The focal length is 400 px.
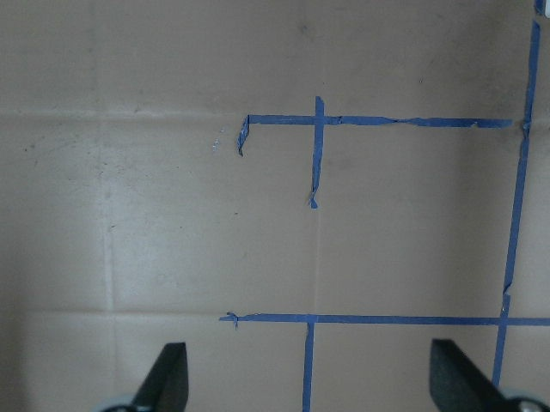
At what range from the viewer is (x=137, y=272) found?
1.599 ft

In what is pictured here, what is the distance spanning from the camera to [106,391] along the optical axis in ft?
1.687

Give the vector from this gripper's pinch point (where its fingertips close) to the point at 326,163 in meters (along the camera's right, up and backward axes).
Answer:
(0.047, 0.107, -0.306)

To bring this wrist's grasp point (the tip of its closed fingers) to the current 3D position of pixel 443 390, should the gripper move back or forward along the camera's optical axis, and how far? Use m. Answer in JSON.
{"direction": "back", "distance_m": 0.026}

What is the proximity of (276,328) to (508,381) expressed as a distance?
1.010ft

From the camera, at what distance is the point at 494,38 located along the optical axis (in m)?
0.443

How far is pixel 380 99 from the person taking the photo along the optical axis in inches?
17.88

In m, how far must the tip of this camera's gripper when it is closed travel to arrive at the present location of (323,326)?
0.354

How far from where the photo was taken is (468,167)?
1.532ft

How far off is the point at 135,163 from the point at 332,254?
256 mm

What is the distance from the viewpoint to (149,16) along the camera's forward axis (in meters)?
0.439

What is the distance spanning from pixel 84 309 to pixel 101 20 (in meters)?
0.341

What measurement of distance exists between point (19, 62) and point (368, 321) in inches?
20.02

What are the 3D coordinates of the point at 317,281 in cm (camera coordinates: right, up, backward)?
(5.0, -9.3, -48.9)

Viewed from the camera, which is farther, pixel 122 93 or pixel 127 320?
pixel 127 320

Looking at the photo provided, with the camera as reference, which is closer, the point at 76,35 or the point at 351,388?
the point at 76,35

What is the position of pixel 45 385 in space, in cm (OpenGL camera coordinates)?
(-29.8, -23.2, -51.3)

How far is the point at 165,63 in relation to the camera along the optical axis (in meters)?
0.447

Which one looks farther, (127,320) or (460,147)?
(127,320)

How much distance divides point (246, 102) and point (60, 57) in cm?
21.3

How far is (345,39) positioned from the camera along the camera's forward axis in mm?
444

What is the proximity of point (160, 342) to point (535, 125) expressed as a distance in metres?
0.519

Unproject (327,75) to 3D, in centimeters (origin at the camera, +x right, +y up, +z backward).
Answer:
(5.7, 14.7, -45.0)

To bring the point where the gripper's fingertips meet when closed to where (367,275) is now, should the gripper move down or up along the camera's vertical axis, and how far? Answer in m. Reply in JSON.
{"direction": "down", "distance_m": 0.028}

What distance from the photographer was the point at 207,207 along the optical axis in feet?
1.556
